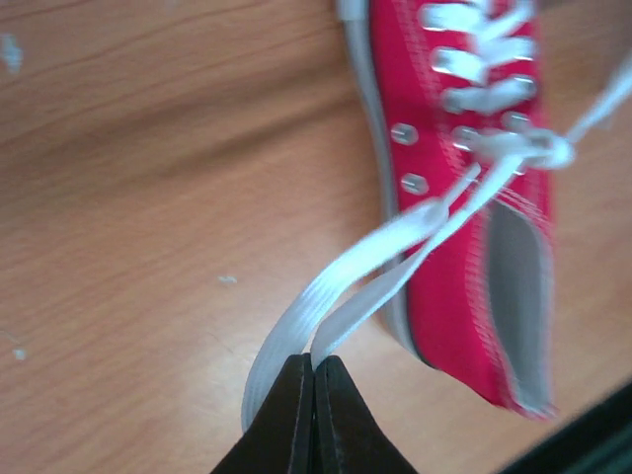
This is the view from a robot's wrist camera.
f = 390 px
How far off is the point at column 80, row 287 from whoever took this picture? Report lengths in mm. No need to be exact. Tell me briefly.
Approximately 164 millimetres.
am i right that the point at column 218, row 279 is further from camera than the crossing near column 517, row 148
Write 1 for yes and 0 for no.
1
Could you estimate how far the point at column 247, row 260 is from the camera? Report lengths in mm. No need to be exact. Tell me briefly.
184 millimetres.
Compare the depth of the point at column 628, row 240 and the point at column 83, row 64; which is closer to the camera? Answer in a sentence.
The point at column 83, row 64 sits closer.
